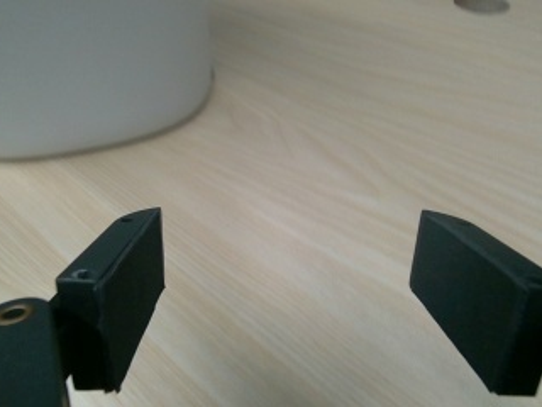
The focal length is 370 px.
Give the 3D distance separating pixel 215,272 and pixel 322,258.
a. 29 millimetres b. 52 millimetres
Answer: b
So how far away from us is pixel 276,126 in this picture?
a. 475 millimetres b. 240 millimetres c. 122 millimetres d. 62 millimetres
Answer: b
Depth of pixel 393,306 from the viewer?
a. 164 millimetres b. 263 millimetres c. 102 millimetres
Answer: a
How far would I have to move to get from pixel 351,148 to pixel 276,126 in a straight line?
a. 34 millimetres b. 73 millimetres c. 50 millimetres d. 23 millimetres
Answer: c
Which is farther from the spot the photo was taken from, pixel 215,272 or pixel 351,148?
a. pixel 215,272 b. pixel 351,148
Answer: b
